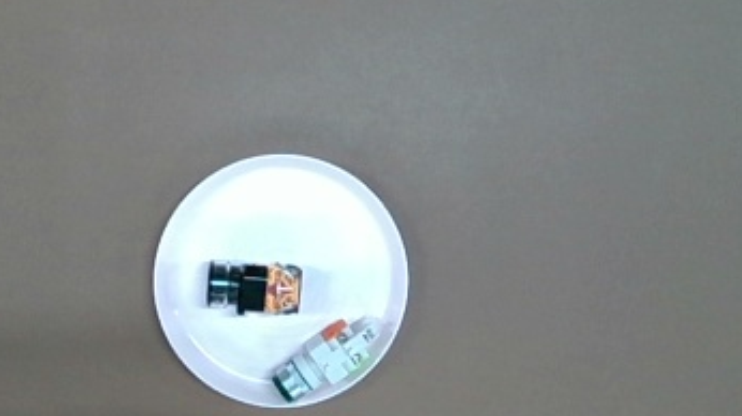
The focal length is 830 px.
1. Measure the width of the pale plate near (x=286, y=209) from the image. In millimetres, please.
185 mm.
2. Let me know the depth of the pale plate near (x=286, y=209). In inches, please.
24.1 in.
